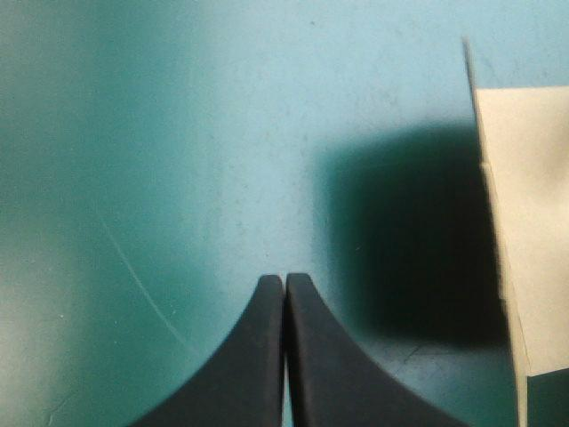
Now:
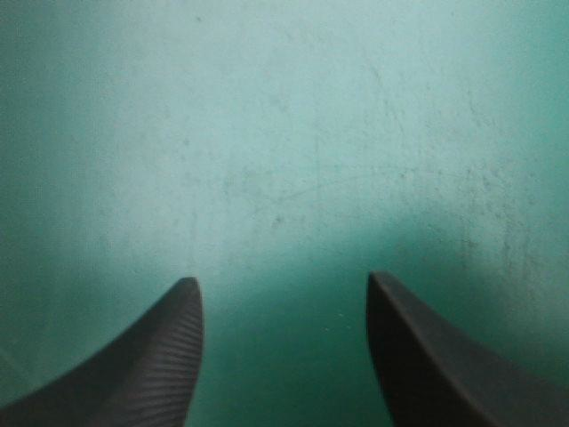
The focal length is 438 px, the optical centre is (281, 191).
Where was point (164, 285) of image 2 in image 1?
[288, 267]
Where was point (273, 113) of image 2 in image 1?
[384, 107]
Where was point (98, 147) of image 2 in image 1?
[230, 143]
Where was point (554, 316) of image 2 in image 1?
out of view
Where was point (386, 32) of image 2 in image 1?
[497, 21]
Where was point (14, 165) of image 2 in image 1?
[165, 160]
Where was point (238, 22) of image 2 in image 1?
[349, 23]
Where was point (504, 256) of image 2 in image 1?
out of view
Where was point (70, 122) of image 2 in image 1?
[208, 122]
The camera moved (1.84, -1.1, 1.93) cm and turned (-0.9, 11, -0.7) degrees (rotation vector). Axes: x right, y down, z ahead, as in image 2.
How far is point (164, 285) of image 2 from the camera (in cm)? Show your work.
In image 1: (288, 267)
Lens distortion: small
With the camera's turn undone = (288, 267) rotated by (0.9, -11, 0.7) degrees = (202, 261)
Disparity in x = 202 - 164 = 38 px
Pixels from centre = 202 - 281 = -79 px
Depth = (focal length * move right - pixels from centre * move ahead) / disparity = (438 * 1.84 - (-79) * 1.93) / 38 = (805.92 - (-152.47)) / 38 = 958.39 / 38 = 25.2 cm
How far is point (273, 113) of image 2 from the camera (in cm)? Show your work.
In image 1: (384, 107)
Lens distortion: small
With the camera's turn undone = (384, 107) rotated by (0.9, -11, 0.7) degrees = (299, 103)
Disparity in x = 299 - 273 = 26 px
Pixels from centre = 299 - 281 = 18 px
Depth = (focal length * move right - pixels from centre * move ahead) / disparity = (438 * 1.84 - 18 * 1.93) / 26 = (805.92 - 34.74) / 26 = 771.18 / 26 = 29.7 cm
